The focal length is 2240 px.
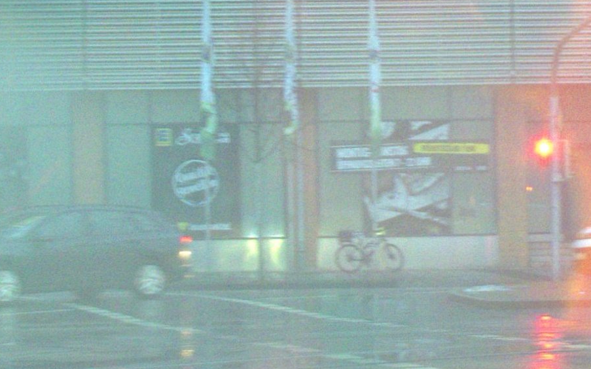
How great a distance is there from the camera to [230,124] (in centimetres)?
5441

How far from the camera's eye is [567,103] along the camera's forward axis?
59.0 metres

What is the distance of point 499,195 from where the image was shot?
56854mm

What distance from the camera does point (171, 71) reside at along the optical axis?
5629cm

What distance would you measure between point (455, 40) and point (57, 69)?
10.0 m

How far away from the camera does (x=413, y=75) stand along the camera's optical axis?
56.3 meters

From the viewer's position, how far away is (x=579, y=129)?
48621mm

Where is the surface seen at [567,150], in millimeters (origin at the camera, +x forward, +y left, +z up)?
(48305, -5865, 722)

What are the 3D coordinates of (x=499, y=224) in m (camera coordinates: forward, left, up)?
(56.80, -5.16, -1.01)

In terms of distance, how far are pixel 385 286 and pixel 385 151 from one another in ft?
11.2

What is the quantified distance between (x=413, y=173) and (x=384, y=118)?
5.11 ft

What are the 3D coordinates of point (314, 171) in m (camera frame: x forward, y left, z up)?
(56.88, -0.48, 0.31)

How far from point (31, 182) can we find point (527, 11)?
13.2 m

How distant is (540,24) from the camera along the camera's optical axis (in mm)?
56295

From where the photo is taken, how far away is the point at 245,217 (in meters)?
56.8

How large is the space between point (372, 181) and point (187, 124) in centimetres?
489

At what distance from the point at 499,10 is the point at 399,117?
164 inches

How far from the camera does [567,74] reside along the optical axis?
2215 inches
